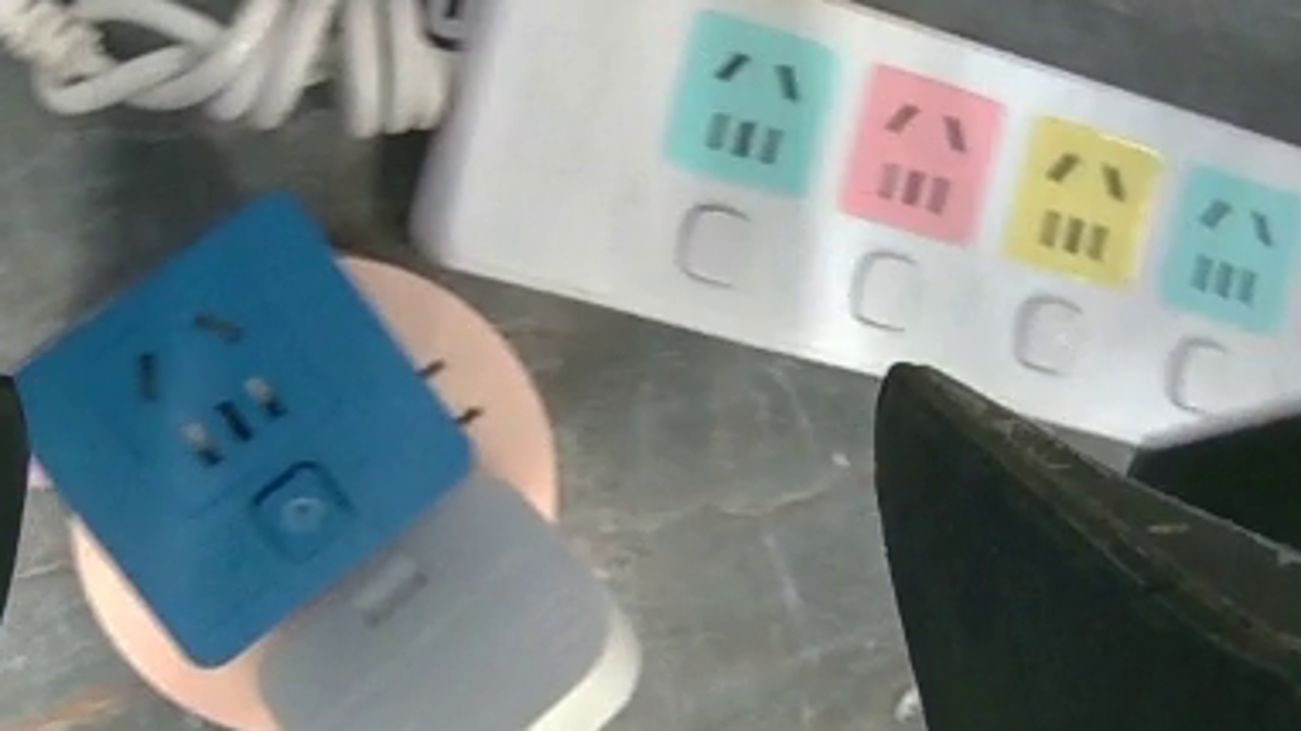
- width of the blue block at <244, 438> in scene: 57 mm
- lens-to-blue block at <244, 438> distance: 242 mm
